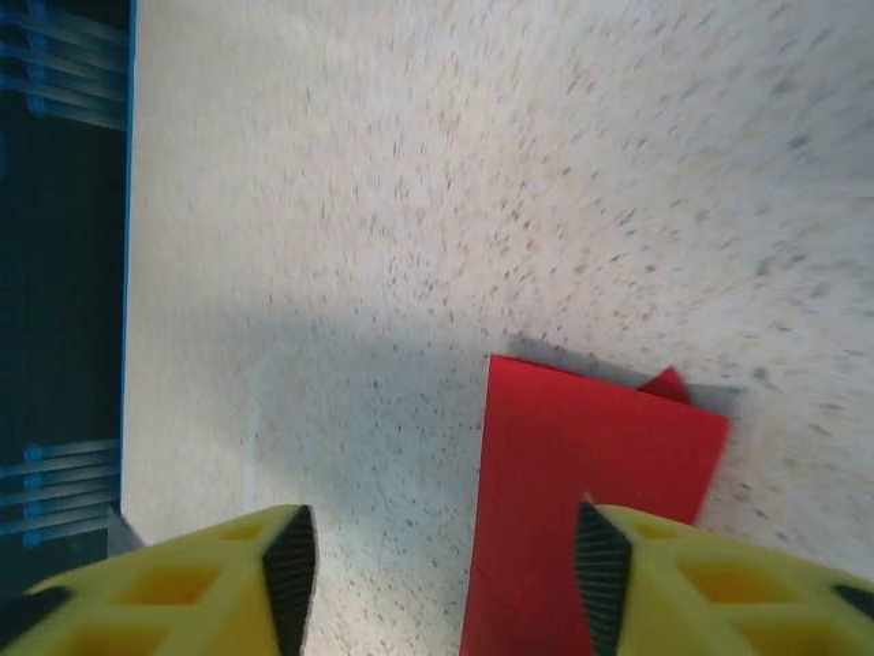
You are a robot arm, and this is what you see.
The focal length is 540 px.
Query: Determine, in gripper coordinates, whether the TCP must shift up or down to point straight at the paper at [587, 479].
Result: Down.
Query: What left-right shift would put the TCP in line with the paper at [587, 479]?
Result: Right by 5.3 centimetres.
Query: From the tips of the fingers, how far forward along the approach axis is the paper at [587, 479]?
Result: 8.4 centimetres.
